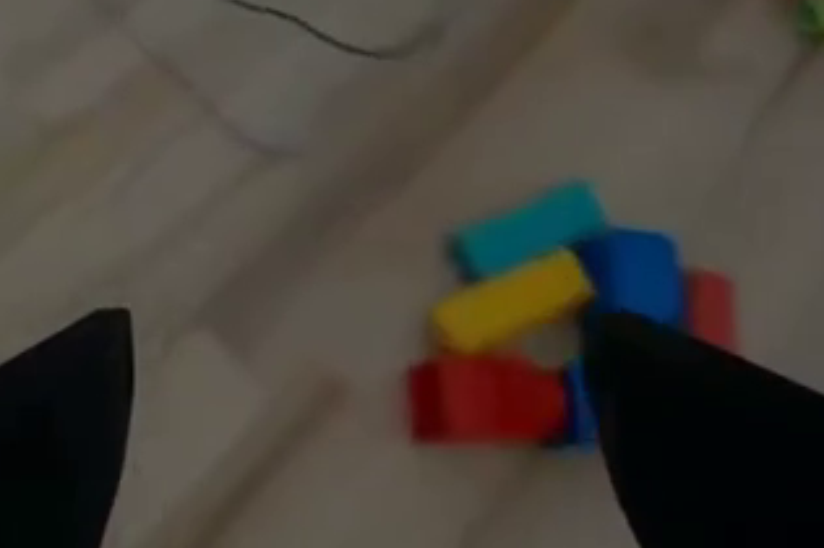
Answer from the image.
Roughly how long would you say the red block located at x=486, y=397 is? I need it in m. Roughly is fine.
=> Around 0.06 metres long.
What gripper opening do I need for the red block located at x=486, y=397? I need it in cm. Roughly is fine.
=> Probably around 3 centimetres.
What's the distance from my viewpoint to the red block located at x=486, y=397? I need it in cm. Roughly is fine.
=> 32 centimetres.
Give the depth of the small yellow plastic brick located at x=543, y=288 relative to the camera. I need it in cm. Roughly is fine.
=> Roughly 37 centimetres.
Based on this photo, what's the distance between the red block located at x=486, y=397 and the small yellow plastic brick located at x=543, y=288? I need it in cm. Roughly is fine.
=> It's about 7 centimetres.
